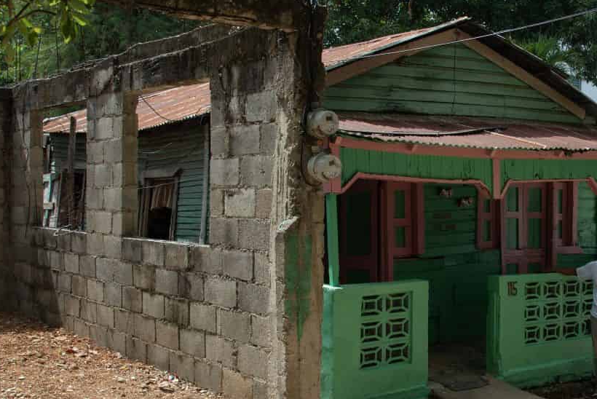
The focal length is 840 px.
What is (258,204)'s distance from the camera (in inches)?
264

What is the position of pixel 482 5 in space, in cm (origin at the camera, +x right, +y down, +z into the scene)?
(434, -457, 1974)

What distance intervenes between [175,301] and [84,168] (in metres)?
6.89

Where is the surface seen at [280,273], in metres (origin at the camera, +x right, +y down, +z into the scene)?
(-0.13, 0.55, 6.31)

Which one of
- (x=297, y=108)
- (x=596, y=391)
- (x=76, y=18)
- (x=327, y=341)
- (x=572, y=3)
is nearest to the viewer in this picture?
(x=76, y=18)

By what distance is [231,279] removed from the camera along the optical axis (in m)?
7.06

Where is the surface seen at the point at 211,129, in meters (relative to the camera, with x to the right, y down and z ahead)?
(-0.73, -0.60, 7.42)

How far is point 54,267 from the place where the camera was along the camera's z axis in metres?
10.5

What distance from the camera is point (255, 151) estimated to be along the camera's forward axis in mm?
6793

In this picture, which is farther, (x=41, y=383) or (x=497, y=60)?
(x=497, y=60)

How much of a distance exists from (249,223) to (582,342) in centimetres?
471

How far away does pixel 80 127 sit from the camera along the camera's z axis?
13800 mm

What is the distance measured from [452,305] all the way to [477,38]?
3.37 m

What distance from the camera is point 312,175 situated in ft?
20.5

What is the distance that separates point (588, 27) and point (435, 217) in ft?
38.6

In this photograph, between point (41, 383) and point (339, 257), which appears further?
point (339, 257)

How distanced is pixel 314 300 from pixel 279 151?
1.16 metres

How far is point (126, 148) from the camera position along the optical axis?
8.89 metres

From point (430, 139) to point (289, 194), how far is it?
2184 mm

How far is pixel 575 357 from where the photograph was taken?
933 centimetres

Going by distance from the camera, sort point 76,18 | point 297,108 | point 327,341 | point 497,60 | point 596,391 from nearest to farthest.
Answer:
point 76,18 → point 297,108 → point 327,341 → point 596,391 → point 497,60

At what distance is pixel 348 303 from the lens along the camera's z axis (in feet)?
24.5

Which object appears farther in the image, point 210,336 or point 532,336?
point 532,336
